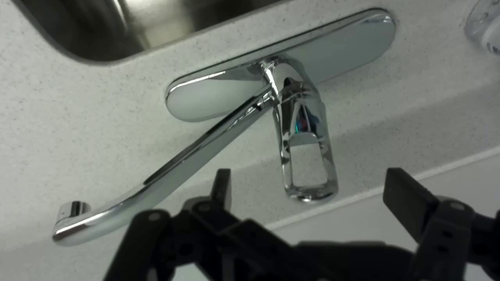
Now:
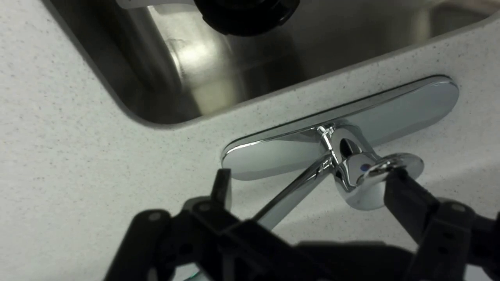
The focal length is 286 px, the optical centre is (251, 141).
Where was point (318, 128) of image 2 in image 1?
[260, 62]
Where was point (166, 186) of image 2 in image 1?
[111, 130]
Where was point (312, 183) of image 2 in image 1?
[252, 117]
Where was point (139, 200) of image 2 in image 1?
[85, 146]
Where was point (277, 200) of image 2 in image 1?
[215, 130]
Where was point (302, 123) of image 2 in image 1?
[245, 59]
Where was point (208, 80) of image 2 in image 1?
[154, 23]
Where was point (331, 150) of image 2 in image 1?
[271, 82]
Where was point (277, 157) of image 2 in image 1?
[223, 96]
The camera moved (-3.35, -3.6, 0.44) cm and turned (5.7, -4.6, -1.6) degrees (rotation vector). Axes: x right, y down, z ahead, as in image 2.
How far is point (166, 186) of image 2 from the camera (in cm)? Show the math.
Match in image 1: (111, 130)
Lens distortion: small
Corrected for the turn = (111, 130) rotated by (-5.7, 4.6, 1.6) degrees = (138, 155)
Shift in y = 155 − 186 = -31 px
Pixels from centre = 155 − 141 = 14 px
Depth = (focal length × move down − pixels from centre × move ahead) / shift = (286 × (-3.6) − 14 × 0.44) / (-31) = (-1029.6 − 6.16) / (-31) = -1035.76 / (-31) = 33.4 cm
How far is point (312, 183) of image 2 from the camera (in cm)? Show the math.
Match in image 1: (252, 117)
Lens distortion: small
Corrected for the turn = (252, 117) rotated by (-5.7, 4.6, 1.6) degrees = (275, 146)
Shift in x = 275 − 312 = -37 px
Pixels from centre = 275 − 251 = 24 px
Depth = (focal length × move right − pixels from centre × move ahead) / shift = (286 × (-3.35) − 24 × 0.44) / (-37) = (-958.1 − 10.56) / (-37) = -968.66 / (-37) = 26.2 cm
